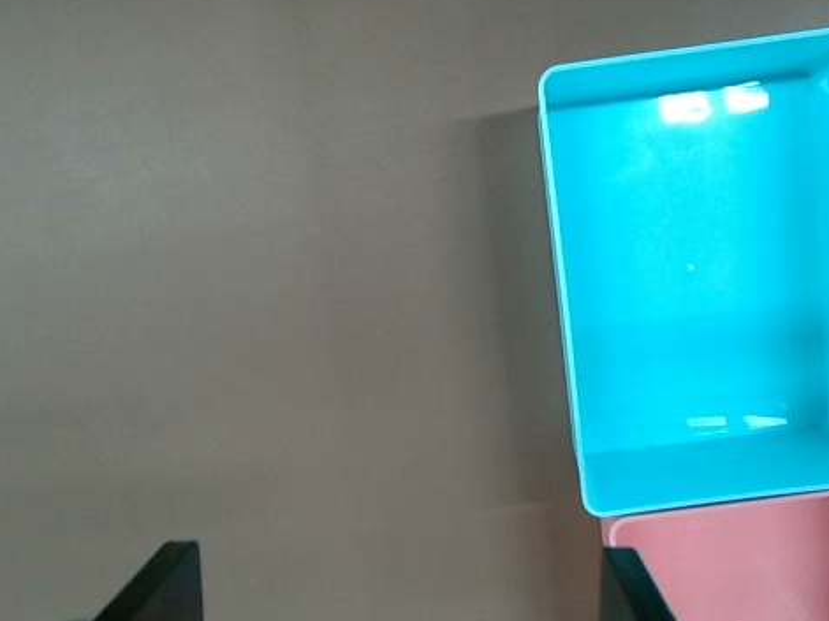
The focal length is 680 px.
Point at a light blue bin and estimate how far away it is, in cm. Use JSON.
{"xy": [726, 178], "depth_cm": 55.6}
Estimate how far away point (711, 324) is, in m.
0.572
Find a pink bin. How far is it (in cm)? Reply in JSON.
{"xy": [828, 579], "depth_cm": 59.7}
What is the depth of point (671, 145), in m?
0.553
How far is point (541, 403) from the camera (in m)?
0.583
